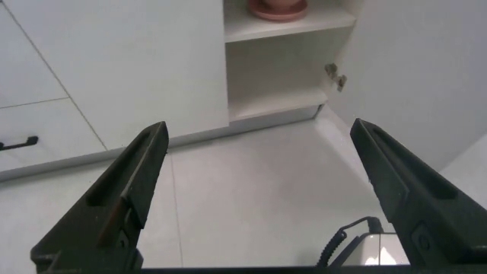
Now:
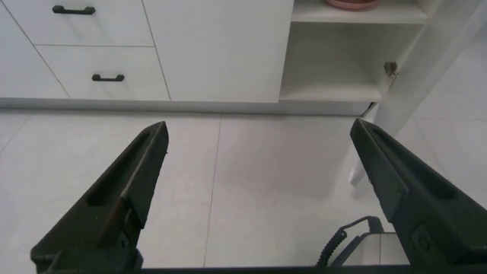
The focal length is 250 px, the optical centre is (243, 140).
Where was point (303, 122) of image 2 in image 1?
[258, 138]
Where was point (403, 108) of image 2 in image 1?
[352, 108]
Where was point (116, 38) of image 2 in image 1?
[12, 96]
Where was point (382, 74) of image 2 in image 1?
[324, 76]
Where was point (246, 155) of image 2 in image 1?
[206, 190]
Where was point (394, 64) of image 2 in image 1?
[333, 65]
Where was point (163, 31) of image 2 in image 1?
[74, 78]
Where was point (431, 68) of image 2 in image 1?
[370, 68]
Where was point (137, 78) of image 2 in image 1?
[55, 135]
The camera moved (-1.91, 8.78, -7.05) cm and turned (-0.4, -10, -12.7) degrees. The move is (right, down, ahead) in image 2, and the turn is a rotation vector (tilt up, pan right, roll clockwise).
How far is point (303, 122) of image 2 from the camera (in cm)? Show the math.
Same point in image 1: (258, 138)
Lens distortion: small
With the camera's turn undone = (258, 138) rotated by (0.4, 10, 12.7) degrees = (303, 145)
Shift in y = 145 - 122 = 23 px
Pixels from centre = 145 - 140 = 5 px
Depth = (focal length × move down - pixels from centre × move ahead) / shift = (250 × 8.78 - 5 × (-7.05)) / 23 = (2195 - (-35.25)) / 23 = 2230.25 / 23 = 97.0 cm
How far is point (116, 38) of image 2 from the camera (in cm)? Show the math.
Same point in image 1: (12, 96)
Lens distortion: small
With the camera's turn undone = (12, 96) rotated by (0.4, 10, 12.7) degrees = (95, 61)
Shift in y = 61 - 38 = 23 px
Pixels from centre = 61 - 140 = -79 px
Depth = (focal length × move down - pixels from centre × move ahead) / shift = (250 × 8.78 - (-79) × (-7.05)) / 23 = (2195 - 556.95) / 23 = 1638.05 / 23 = 71.2 cm
